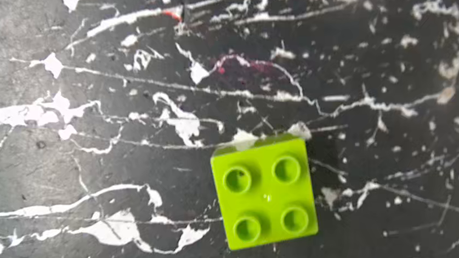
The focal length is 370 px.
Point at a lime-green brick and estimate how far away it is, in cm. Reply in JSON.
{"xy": [262, 177], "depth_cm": 11.8}
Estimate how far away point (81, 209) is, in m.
0.146
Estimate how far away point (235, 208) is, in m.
0.120
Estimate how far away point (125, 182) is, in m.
0.143
